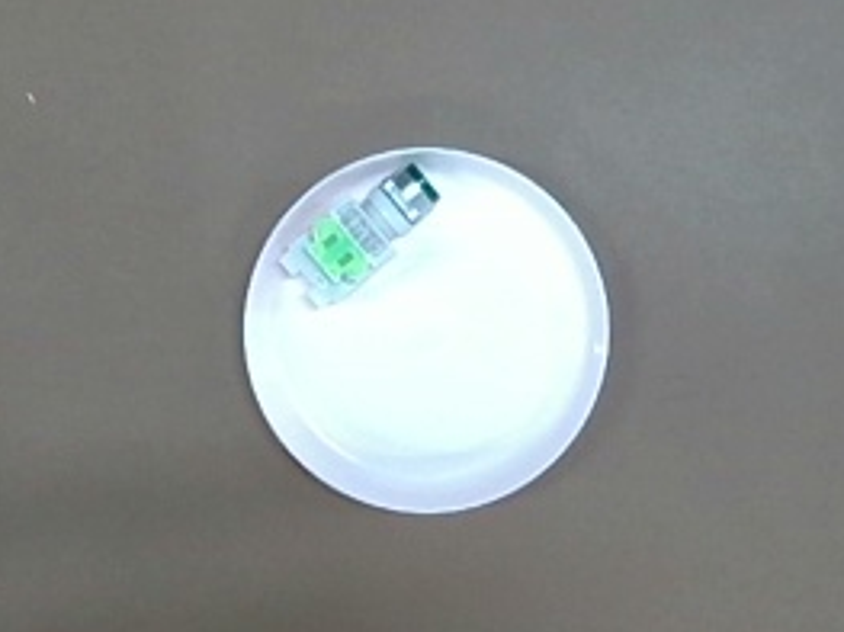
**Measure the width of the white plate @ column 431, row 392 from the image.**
18.6 centimetres.

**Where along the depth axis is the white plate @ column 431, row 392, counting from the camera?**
64.5 centimetres.

